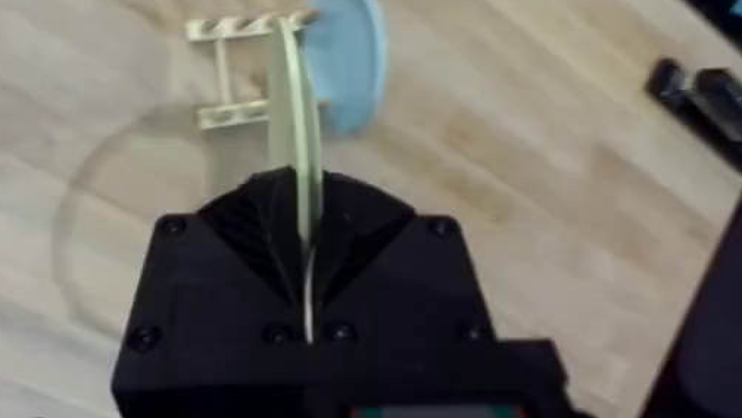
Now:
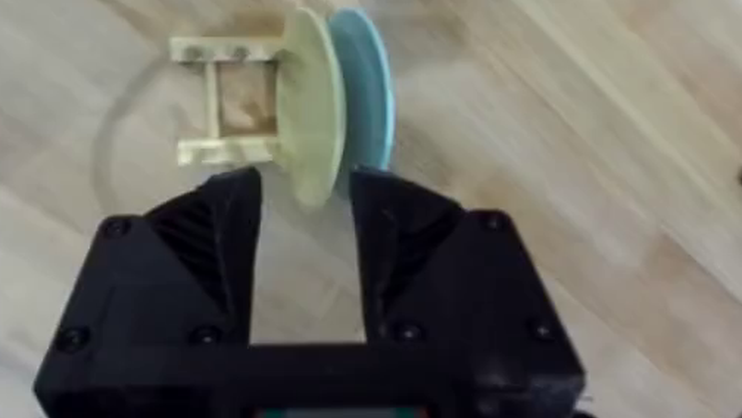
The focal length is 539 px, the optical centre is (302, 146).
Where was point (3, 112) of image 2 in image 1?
[50, 109]
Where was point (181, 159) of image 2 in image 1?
[202, 124]
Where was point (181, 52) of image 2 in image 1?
[197, 30]
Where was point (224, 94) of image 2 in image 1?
[233, 68]
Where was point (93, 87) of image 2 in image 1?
[125, 78]
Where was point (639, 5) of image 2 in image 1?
out of view
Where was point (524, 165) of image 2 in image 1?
[481, 100]
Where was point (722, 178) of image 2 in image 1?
[631, 90]
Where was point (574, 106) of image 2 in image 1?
[509, 47]
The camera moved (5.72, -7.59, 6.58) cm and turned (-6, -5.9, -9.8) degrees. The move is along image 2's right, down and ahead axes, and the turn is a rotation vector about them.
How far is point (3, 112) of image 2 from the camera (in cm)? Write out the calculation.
Same point in image 1: (50, 109)
Lens distortion: small
Corrected for the turn = (50, 109) rotated by (6, 5.9, 9.8) degrees = (125, 18)
Disparity in x = 125 - 3 = 122 px
Pixels from centre = 125 - 302 = -177 px
Depth = (focal length * move right - pixels from centre * move ahead) / disparity = (539 * 5.72 - (-177) * 6.58) / 122 = (3083.08 - (-1164.66)) / 122 = 4247.74 / 122 = 34.8 cm
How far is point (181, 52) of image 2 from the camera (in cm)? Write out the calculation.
Same point in image 1: (197, 30)
Lens distortion: small
Corrected for the turn = (197, 30) rotated by (6, 5.9, 9.8) degrees = (278, -40)
Disparity in x = 278 - 181 = 97 px
Pixels from centre = 278 - 302 = -24 px
Depth = (focal length * move right - pixels from centre * move ahead) / disparity = (539 * 5.72 - (-24) * 6.58) / 97 = (3083.08 - (-157.92)) / 97 = 3241 / 97 = 33.4 cm
